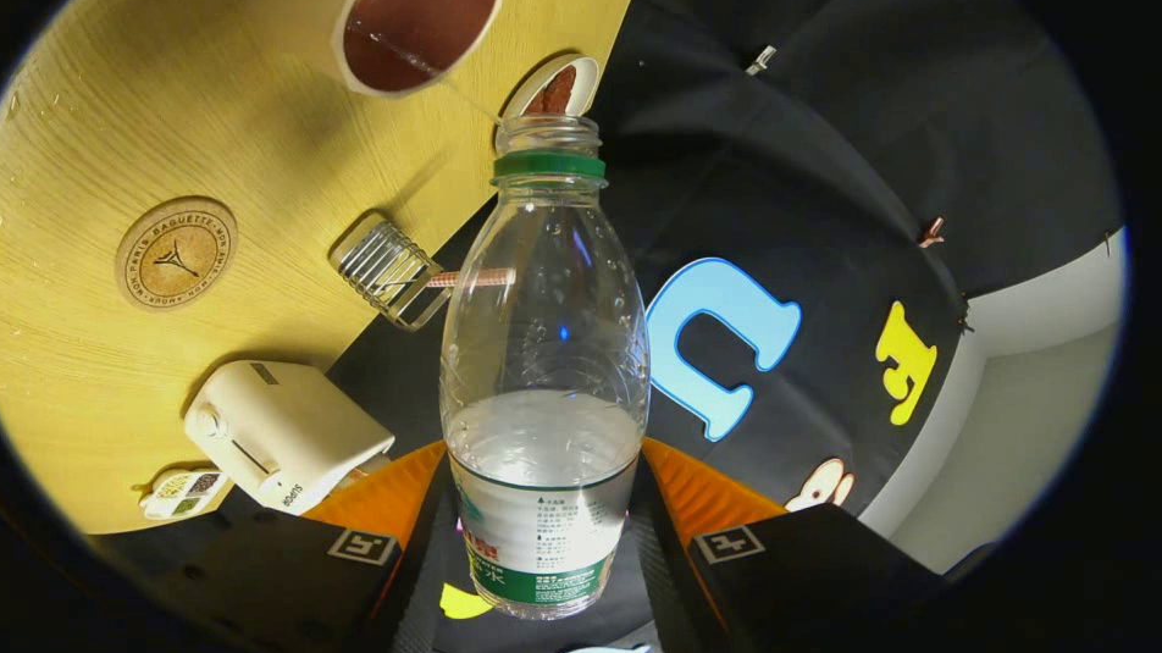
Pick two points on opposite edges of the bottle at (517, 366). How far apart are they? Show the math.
Real size: about 5.6 cm
Opposite edges: (441, 366), (647, 366)
Size in the image = 647 - 441 = 206 px
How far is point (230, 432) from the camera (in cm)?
22.9
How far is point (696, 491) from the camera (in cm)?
9.5
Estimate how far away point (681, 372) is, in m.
0.63
